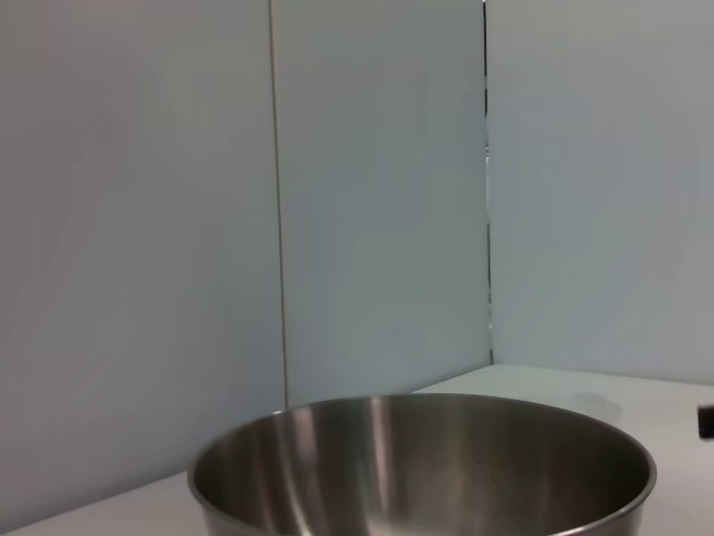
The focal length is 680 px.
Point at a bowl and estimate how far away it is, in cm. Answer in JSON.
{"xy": [405, 463], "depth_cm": 42.7}
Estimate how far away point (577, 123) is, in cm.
85.7
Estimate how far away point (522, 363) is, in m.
0.926
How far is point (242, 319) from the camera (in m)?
0.624
